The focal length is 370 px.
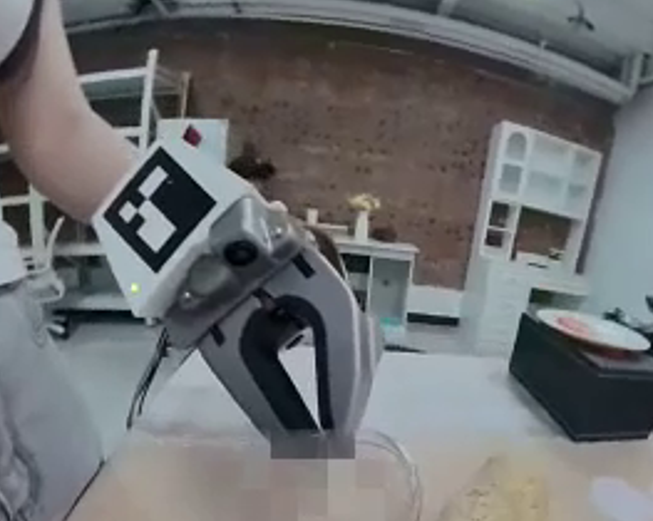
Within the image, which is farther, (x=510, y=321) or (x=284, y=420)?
(x=510, y=321)

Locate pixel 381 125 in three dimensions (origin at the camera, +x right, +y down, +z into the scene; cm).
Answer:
(41.4, -115.8, 329.6)

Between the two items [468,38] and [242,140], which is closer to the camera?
[468,38]

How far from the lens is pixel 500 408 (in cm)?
38.9

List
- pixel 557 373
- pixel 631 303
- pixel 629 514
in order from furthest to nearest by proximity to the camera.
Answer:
1. pixel 631 303
2. pixel 557 373
3. pixel 629 514

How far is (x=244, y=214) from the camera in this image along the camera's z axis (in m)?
0.211

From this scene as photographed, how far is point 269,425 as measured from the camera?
0.650 feet

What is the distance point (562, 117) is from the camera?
311.0 cm

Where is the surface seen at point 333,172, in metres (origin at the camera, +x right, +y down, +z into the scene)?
(0.047, -0.744, 3.364)

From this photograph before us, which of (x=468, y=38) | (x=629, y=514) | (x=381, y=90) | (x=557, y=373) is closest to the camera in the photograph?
(x=629, y=514)

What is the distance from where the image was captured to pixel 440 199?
10.878 feet

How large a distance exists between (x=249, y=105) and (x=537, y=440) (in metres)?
3.479

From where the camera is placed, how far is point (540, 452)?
29.5 cm

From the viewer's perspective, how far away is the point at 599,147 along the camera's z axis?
309.2 centimetres

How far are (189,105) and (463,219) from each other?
8.291 ft

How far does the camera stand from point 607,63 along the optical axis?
288.5 cm

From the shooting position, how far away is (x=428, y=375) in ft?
1.556

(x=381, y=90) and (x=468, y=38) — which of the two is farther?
(x=381, y=90)

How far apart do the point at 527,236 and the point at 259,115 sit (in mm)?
2535

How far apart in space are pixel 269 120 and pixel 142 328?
190.5 cm

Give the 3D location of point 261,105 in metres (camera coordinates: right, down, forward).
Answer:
(-0.565, -1.288, 3.340)

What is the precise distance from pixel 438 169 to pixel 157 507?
11.060ft

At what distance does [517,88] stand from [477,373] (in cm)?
347.6
